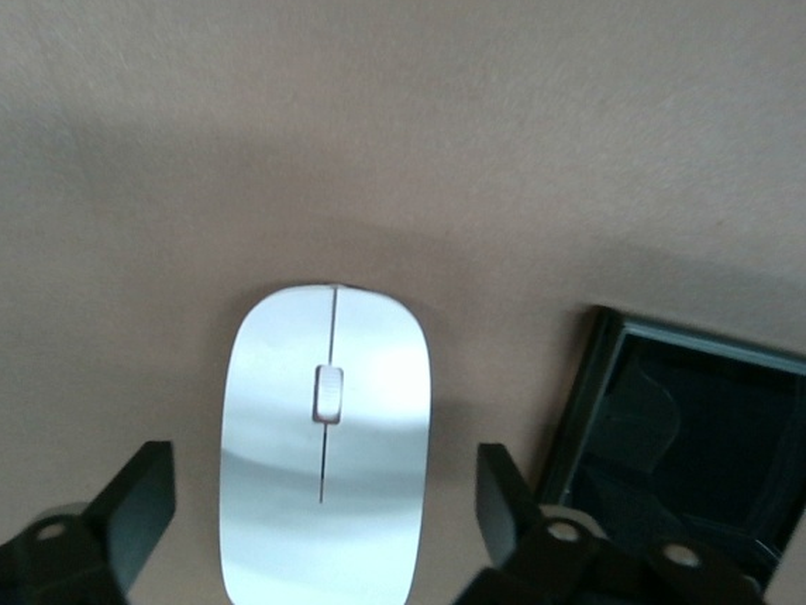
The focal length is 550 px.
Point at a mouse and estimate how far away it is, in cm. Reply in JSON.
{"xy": [324, 429], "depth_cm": 14.2}
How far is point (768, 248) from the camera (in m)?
0.154
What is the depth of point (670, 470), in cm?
15.5
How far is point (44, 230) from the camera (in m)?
0.156
